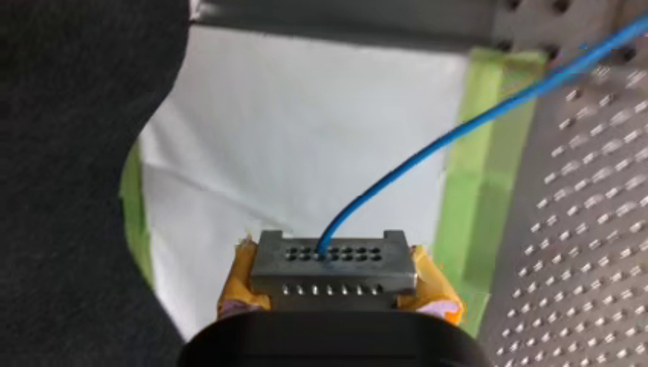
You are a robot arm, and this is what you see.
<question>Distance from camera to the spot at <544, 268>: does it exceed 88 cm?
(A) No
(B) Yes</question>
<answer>A</answer>
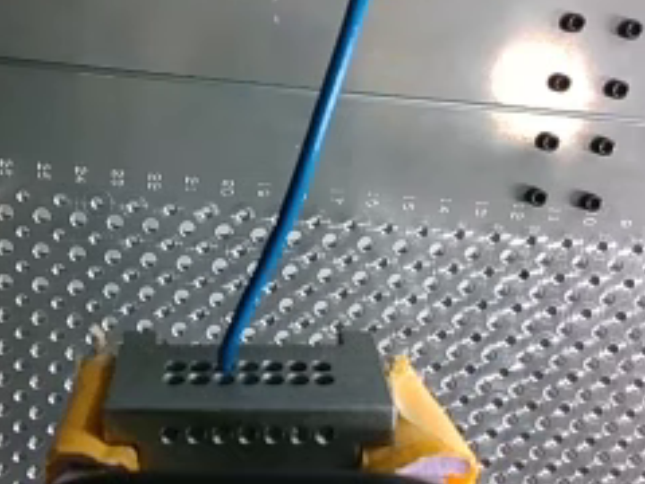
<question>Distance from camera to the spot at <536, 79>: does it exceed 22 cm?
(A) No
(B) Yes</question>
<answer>B</answer>
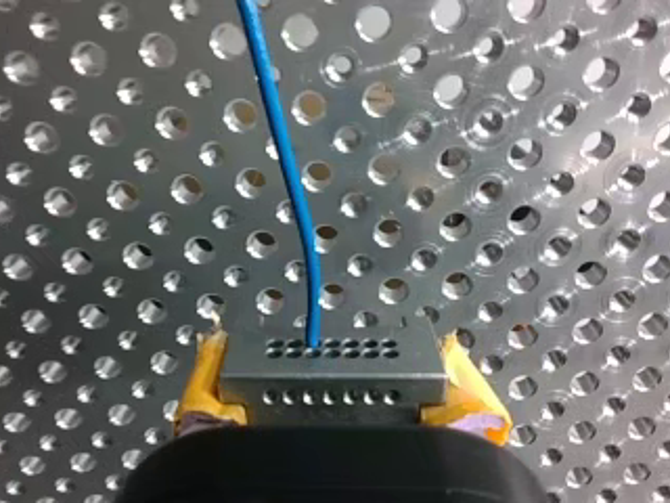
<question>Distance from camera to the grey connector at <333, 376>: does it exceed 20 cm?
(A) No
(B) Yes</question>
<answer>A</answer>
